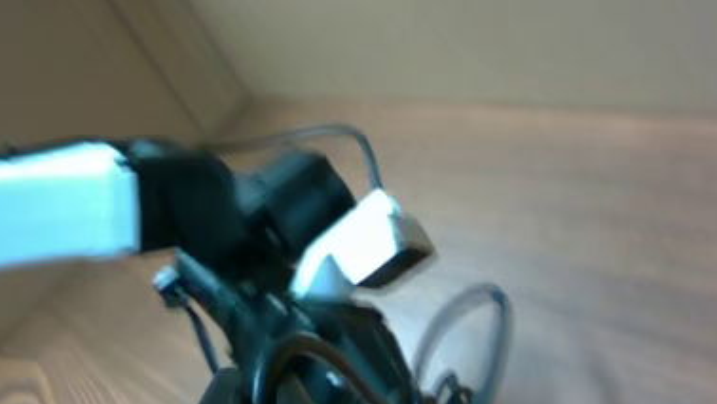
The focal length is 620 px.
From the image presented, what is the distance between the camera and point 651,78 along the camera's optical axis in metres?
0.594

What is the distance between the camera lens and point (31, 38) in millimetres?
828

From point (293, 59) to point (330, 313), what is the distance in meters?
0.660

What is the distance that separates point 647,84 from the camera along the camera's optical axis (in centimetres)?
60.3

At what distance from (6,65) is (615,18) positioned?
0.766 metres

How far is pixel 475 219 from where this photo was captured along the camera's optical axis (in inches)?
24.31

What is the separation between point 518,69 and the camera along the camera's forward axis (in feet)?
2.222

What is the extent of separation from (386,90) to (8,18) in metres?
0.548

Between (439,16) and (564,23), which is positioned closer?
(564,23)

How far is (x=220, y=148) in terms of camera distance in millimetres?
981

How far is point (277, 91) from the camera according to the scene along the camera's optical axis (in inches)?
40.48

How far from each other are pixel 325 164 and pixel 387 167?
1.043 ft

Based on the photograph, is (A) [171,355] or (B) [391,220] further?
(A) [171,355]

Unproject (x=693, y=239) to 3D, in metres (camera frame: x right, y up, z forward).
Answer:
(0.246, -0.027, 0.505)

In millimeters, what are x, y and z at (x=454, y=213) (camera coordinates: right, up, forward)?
(91, -10, 635)

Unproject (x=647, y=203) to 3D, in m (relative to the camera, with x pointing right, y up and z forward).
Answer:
(0.232, 0.000, 0.545)

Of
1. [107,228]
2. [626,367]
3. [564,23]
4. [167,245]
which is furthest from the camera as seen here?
[564,23]

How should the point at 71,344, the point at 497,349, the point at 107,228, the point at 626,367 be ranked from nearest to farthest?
the point at 107,228 < the point at 626,367 < the point at 497,349 < the point at 71,344

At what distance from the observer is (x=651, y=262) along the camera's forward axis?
1.660 feet

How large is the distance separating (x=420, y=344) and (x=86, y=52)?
67.9cm

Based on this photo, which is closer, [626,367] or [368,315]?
[368,315]

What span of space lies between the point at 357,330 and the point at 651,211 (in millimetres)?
319

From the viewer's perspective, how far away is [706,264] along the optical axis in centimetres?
48.6
